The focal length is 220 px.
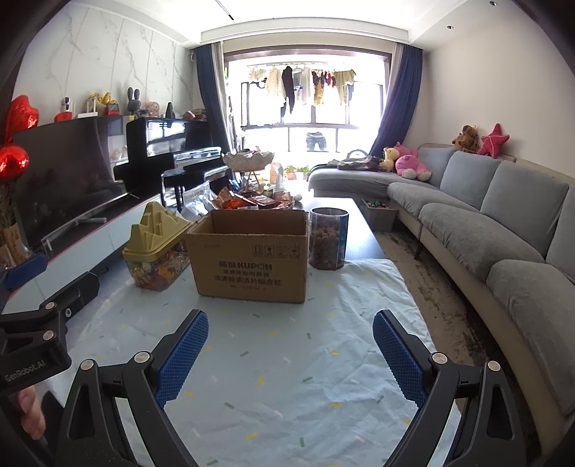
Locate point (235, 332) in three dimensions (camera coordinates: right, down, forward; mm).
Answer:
(-98, 150, 365)

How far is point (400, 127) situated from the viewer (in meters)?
2.30

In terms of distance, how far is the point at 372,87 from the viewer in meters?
2.81

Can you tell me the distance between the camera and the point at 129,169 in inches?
60.01

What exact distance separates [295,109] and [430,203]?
8.958 ft

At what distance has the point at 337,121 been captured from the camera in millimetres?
3664

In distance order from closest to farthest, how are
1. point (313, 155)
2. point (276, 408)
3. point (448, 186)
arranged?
point (276, 408), point (448, 186), point (313, 155)

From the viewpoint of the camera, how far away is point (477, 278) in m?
0.67

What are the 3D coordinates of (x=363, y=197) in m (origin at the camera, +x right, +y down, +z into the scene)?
(0.675, -0.461, 1.940)

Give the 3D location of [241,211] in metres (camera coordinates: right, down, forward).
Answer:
(-0.115, -0.084, 0.505)

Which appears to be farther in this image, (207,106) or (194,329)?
(207,106)

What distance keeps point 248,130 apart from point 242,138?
0.20 metres

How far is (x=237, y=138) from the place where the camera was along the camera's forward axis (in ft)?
12.57

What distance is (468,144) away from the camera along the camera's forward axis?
4.602 feet

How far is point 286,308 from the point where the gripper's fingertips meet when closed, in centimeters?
30.7

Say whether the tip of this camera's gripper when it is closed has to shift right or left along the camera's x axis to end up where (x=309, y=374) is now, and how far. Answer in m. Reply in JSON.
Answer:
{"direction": "right", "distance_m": 0.027}

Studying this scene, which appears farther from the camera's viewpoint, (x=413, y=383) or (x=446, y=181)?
(x=446, y=181)

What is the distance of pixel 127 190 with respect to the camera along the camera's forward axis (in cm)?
156.4

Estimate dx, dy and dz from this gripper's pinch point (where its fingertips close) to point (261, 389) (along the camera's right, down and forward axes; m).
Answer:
(-0.042, 0.164, 0.135)

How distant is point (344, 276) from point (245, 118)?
4.32m

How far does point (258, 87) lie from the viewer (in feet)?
10.35

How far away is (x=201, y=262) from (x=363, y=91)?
12.744 ft

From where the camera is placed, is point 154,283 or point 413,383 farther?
point 154,283

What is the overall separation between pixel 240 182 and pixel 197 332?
112.0 cm

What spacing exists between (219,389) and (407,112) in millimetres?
3192

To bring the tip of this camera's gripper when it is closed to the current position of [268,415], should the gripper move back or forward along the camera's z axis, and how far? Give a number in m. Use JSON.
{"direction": "forward", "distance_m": 0.098}

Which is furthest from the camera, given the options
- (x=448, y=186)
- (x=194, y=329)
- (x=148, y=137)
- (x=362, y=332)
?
(x=448, y=186)
